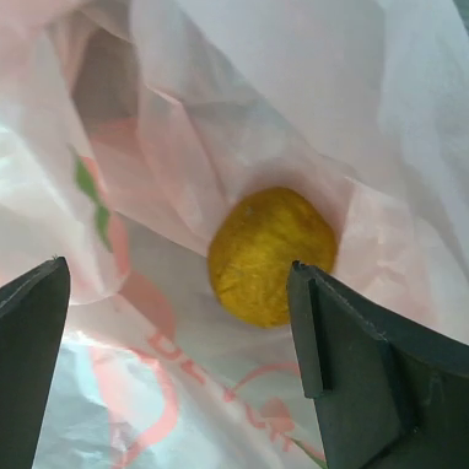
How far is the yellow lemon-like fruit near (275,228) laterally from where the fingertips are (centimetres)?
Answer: 4.1 cm to the right
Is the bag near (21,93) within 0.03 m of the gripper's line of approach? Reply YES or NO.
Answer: NO
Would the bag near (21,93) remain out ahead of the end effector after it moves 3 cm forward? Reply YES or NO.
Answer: YES
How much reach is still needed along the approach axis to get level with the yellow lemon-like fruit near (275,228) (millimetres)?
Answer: Approximately 49 mm
